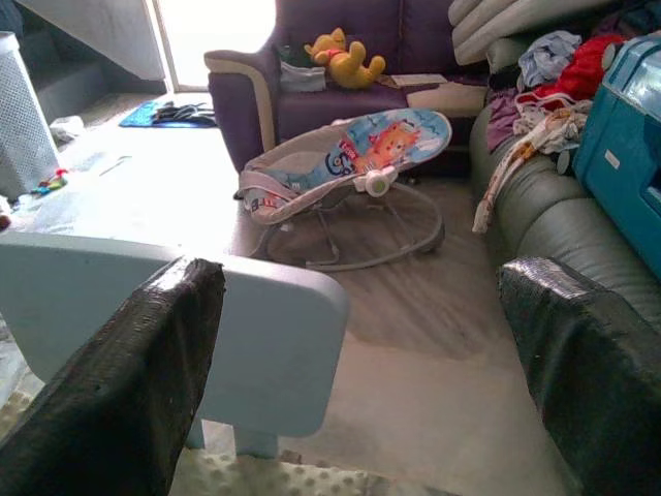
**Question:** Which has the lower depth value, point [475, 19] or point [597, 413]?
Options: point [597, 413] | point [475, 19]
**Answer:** point [597, 413]

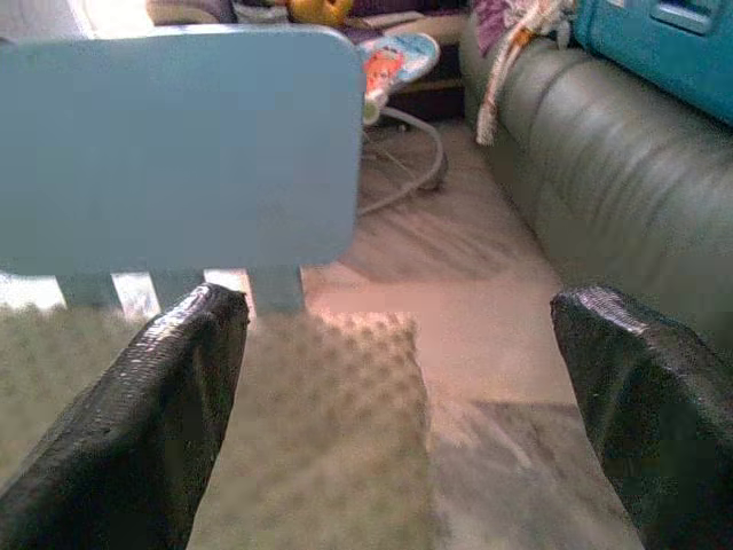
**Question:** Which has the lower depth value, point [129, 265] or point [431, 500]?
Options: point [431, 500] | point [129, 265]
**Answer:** point [431, 500]

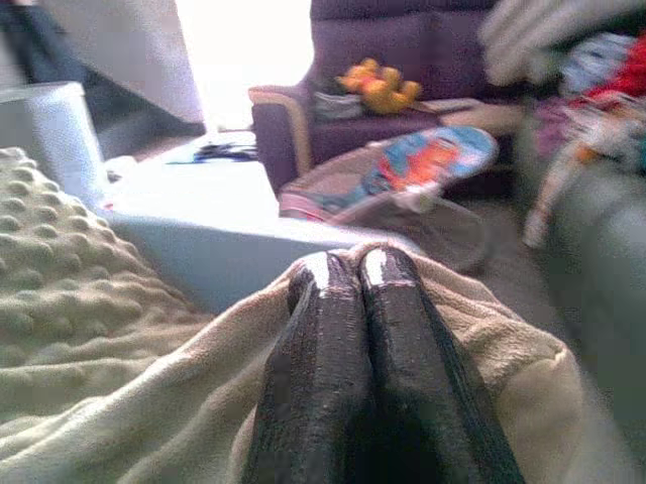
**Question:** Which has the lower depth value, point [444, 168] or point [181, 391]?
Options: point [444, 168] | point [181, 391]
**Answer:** point [181, 391]

